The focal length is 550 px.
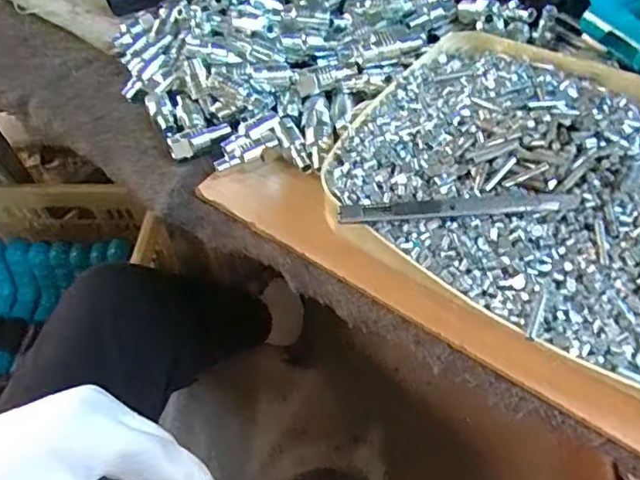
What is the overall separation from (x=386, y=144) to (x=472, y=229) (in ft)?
0.281

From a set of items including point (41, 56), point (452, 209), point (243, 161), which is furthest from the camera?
point (41, 56)

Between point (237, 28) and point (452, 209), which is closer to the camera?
point (452, 209)

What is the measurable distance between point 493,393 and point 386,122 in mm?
195

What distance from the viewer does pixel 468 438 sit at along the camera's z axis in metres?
0.842

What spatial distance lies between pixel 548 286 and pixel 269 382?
692 millimetres

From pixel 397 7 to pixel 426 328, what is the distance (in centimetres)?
32.0

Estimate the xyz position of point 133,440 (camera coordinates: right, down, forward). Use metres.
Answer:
(-0.094, 0.101, 0.280)

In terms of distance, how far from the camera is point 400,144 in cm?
36.9

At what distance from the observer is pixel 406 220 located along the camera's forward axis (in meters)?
0.328

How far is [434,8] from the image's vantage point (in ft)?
1.695

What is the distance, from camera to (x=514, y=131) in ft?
1.140

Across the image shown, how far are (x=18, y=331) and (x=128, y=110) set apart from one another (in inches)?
21.30

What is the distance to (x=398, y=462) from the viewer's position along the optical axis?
2.786 ft

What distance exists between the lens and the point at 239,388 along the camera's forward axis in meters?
0.923

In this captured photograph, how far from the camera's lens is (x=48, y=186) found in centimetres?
86.0

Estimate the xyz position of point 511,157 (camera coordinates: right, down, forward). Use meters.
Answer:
(0.118, -0.051, 0.340)

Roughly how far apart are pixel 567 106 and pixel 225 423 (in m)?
0.713

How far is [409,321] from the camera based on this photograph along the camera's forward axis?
1.150ft

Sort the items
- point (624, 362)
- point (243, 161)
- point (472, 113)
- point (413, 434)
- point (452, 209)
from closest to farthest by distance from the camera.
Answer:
point (624, 362), point (452, 209), point (472, 113), point (243, 161), point (413, 434)

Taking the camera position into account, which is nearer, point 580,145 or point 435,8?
point 580,145

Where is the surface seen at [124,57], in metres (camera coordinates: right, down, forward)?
(-0.186, -0.173, 0.524)
